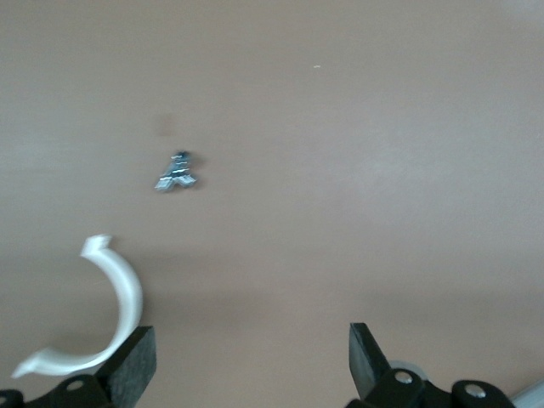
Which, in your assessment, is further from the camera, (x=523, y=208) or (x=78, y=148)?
(x=523, y=208)

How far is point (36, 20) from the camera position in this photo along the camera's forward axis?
0.42m

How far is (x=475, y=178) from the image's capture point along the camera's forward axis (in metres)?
0.45

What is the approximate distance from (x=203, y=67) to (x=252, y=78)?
6.5cm

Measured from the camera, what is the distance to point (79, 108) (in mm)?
426

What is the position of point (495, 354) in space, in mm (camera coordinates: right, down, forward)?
(312, 208, 462)

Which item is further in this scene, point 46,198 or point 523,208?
point 523,208

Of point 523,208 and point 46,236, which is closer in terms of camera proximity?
point 46,236

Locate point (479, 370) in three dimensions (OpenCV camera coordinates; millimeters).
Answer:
(290, 230, 461)

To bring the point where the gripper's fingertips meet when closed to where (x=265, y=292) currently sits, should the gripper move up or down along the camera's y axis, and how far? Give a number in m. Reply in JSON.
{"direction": "down", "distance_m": 0.053}

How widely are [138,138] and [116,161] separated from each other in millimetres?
43

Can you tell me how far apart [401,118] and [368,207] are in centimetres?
13.0

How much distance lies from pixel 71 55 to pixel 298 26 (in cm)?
29.9

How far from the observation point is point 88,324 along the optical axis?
435 millimetres

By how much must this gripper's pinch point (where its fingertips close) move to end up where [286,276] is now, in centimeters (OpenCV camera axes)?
(2.6, 3.1, 28.1)

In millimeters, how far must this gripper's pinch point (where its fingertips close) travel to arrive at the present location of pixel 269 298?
288

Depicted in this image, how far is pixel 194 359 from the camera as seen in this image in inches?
17.44

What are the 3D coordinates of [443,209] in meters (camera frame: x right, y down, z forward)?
(0.233, 0.003, 0.453)

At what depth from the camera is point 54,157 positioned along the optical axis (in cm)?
42.7

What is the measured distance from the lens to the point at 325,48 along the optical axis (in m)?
0.44

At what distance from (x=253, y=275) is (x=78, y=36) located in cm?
38.7

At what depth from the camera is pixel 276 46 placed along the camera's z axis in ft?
1.43

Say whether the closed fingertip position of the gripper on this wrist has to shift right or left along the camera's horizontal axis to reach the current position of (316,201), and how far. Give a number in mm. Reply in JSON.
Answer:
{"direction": "right", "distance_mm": 67}

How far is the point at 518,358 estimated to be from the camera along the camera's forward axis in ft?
1.52

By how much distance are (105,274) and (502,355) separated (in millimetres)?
561
